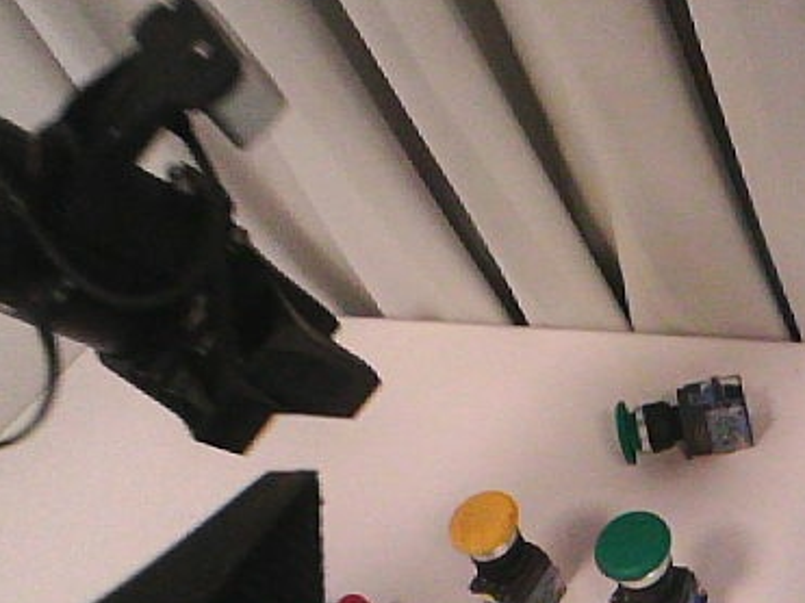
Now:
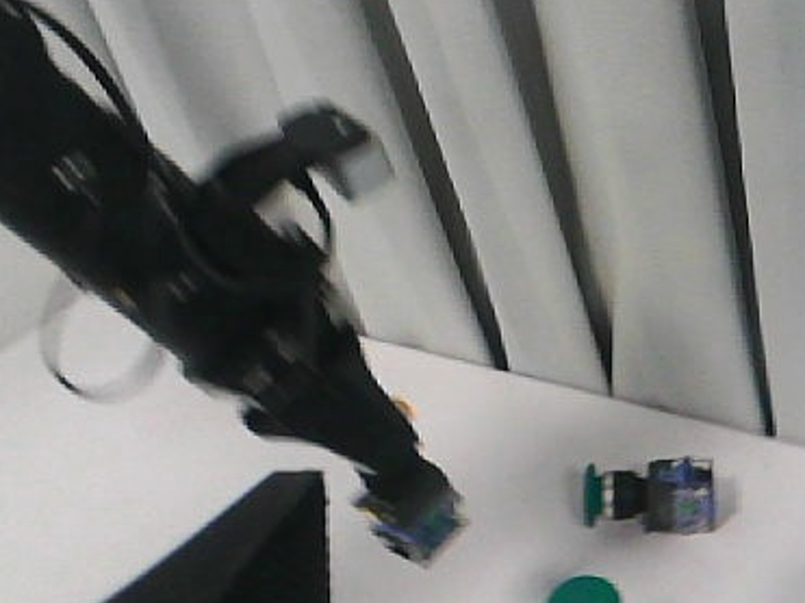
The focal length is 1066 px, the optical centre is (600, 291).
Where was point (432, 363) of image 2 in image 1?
[451, 331]
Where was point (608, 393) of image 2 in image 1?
[628, 329]
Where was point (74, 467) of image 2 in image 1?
[127, 501]
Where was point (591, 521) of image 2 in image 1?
[632, 458]
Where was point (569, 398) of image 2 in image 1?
[591, 341]
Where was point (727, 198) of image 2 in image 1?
[705, 112]
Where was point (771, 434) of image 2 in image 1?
[795, 339]
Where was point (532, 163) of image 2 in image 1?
[504, 116]
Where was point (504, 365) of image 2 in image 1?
[522, 321]
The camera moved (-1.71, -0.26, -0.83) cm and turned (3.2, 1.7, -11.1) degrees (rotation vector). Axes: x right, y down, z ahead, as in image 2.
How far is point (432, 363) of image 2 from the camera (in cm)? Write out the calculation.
Match in image 1: (451, 331)
Lens distortion: small
Without the rotation = (451, 331) rotated by (-3.2, -1.7, 11.1) degrees = (408, 358)
Parallax in x = 408 − 432 = -24 px
Pixels from centre = 408 − 600 = -192 px
Depth = (focal length × move right − pixels from centre × move ahead) / parallax = (1066 × (-1.71) − (-192) × (-0.83)) / (-24) = (-1822.86 − 159.36) / (-24) = -1982.22 / (-24) = 82.6 cm
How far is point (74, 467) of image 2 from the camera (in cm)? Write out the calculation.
Match in image 1: (127, 501)
Lens distortion: small
Without the rotation = (127, 501) rotated by (-3.2, -1.7, 11.1) degrees = (45, 466)
Parallax in x = 45 − 74 = -29 px
Pixels from centre = 45 − 600 = -555 px
Depth = (focal length × move right − pixels from centre × move ahead) / parallax = (1066 × (-1.71) − (-555) × (-0.83)) / (-29) = (-1822.86 − 460.65) / (-29) = -2283.51 / (-29) = 78.7 cm
